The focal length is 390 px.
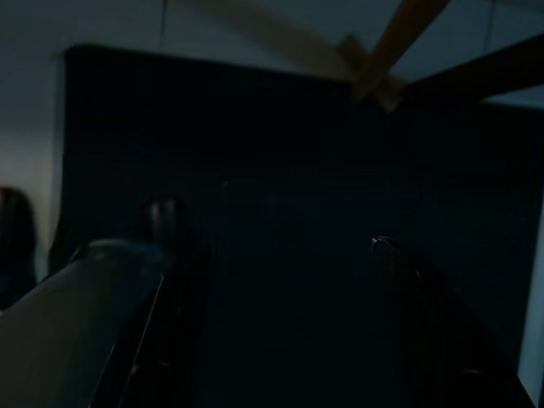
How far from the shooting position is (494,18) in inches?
28.87

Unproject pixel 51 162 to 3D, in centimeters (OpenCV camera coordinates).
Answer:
(-34.7, -6.5, 59.4)

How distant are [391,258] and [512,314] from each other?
840mm

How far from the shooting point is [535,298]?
2.593 ft

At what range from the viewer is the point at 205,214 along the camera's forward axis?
64.0 centimetres

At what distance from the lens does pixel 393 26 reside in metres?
0.448

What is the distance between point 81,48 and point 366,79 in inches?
17.80

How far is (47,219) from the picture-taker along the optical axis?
1.966 feet

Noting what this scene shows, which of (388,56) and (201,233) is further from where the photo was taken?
(201,233)

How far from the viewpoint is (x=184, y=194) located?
632 millimetres

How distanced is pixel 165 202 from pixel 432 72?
53.2 cm

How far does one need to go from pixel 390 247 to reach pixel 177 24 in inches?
24.57

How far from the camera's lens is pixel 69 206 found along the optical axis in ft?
1.971

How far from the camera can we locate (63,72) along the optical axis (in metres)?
0.589

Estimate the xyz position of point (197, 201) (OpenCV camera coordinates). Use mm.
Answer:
(-124, -5, 636)

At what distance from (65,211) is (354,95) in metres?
0.516

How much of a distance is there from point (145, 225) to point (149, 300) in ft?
1.875

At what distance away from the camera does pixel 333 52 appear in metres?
0.669

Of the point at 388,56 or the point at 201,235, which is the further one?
the point at 201,235

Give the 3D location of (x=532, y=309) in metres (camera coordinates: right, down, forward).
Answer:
(0.526, 0.213, 0.791)
